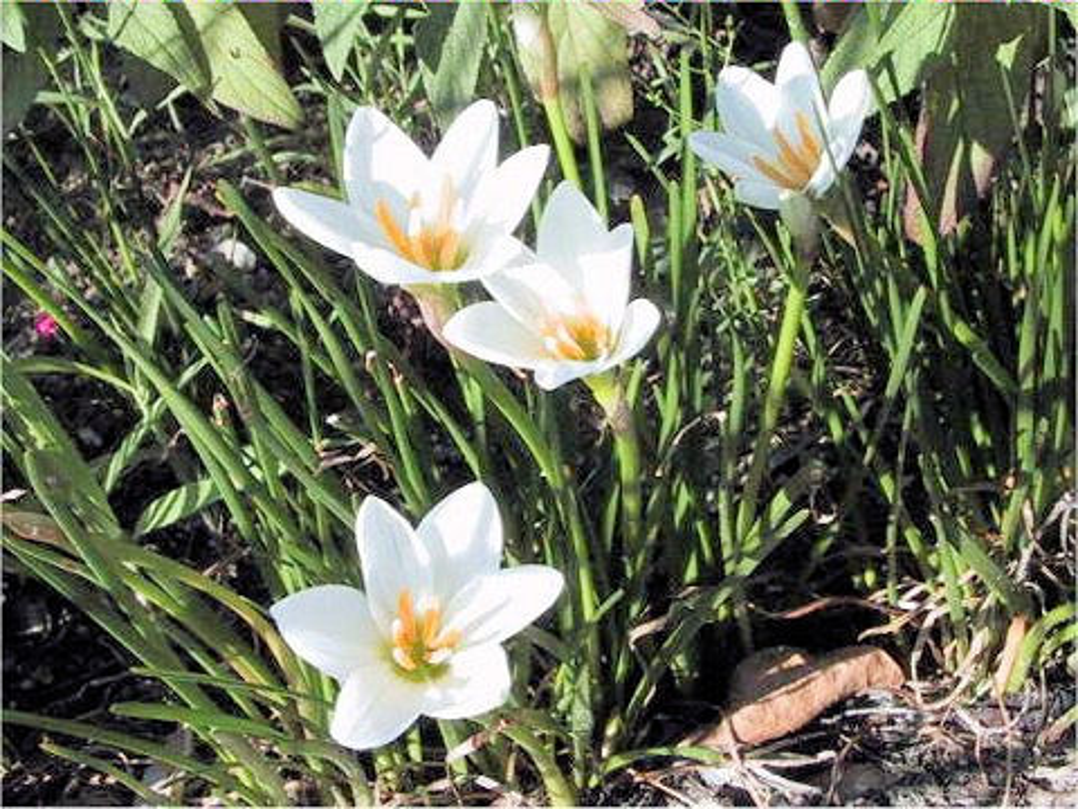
(1) Depth estimate for the white flower at (418,619), please.
a) 120.3 cm
b) 55.7 cm
Solution: b
(2) From where this photo was taken, how far away is the narrow green leaf at (176,506)?
a) 67.5 cm
b) 31.2 cm
Solution: a
(3) distance camera the flower center at (425,230)
a) 401.6 cm
b) 209.7 cm
c) 57.2 cm
d) 109.5 cm
Solution: c
